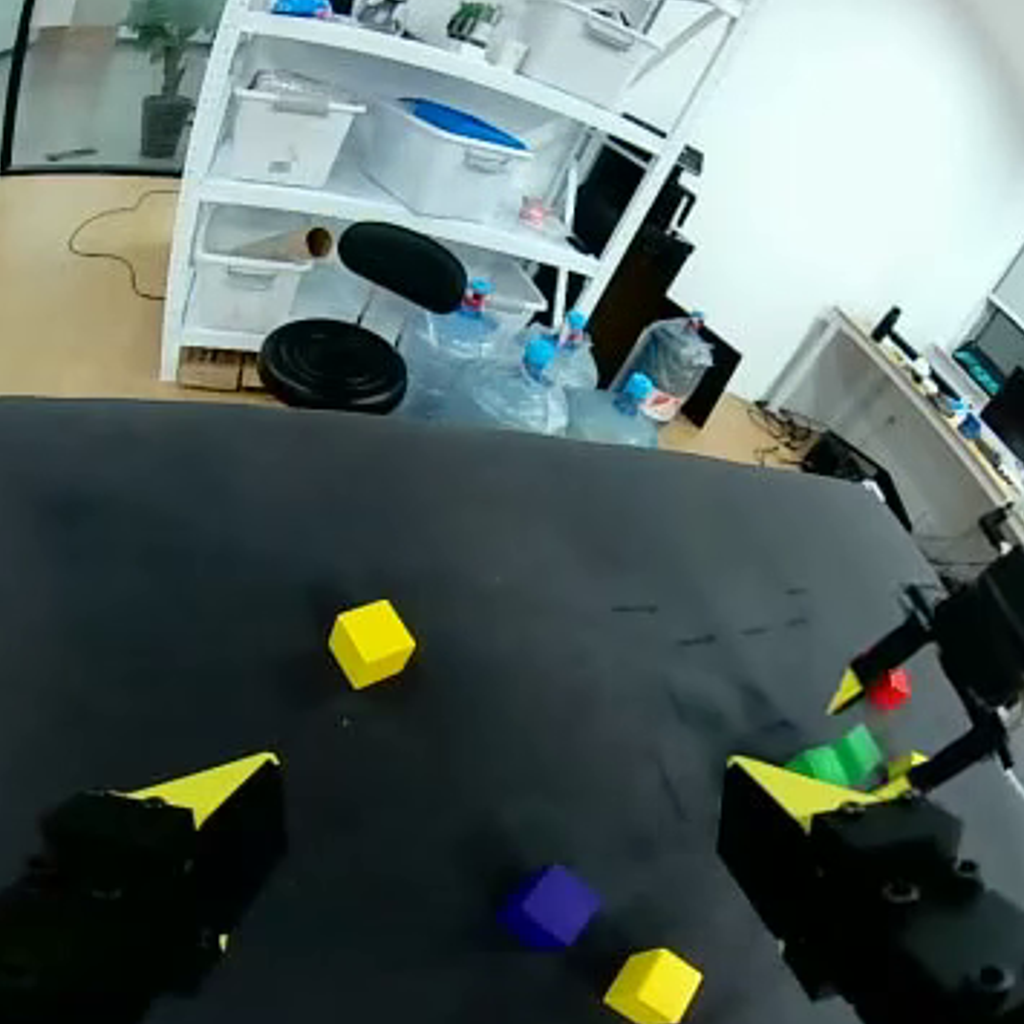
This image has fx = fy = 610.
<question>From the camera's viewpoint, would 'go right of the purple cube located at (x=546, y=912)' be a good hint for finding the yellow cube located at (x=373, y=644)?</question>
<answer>no</answer>
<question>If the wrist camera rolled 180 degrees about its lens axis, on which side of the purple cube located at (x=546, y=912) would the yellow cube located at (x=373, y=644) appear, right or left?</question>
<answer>right</answer>
